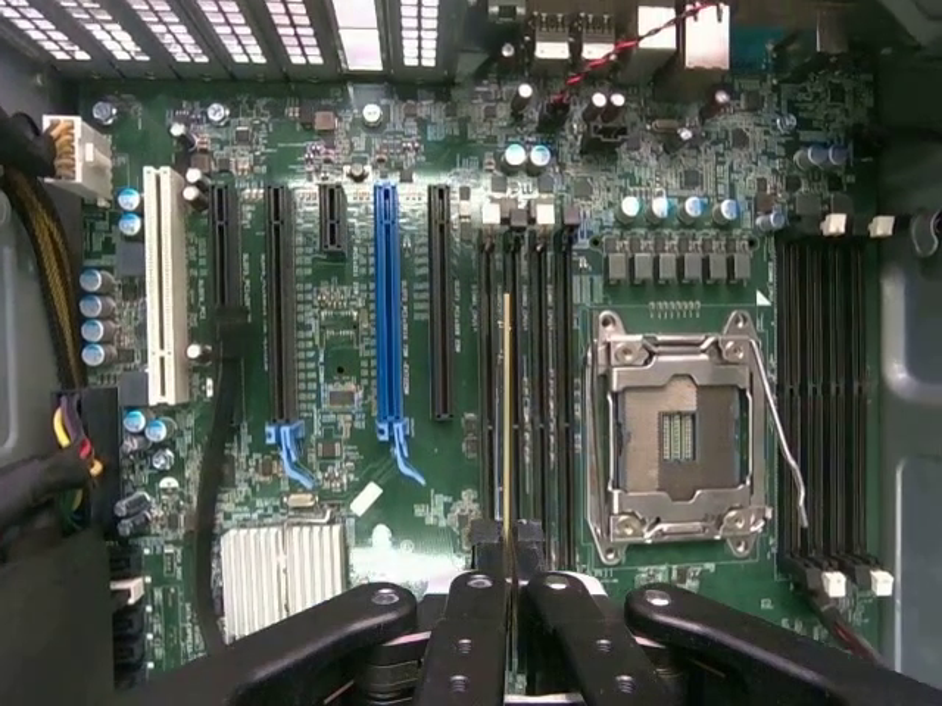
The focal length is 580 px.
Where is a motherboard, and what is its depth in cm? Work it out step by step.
Location: (521, 305)
Edges: (92, 377), (876, 359)
Span in the image = √((876 − 92)² + (377 − 359)²) = 784 px
Real span ≈ 31.8 cm
Depth = focal length × real span / span in the image = 580 × 31.8 / 784 = 23.5 cm
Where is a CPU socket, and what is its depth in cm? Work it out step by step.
Location: (674, 403)
Edges: (671, 334), (679, 540)
Span in the image = √((679 − 671)² + (540 − 334)²) = 206 px
Real span ≈ 8.3 cm
Depth = focal length × real span / span in the image = 580 × 8.3 / 206 = 23.4 cm
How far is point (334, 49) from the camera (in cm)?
20.1
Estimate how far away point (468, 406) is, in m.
0.231
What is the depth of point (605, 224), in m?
0.234
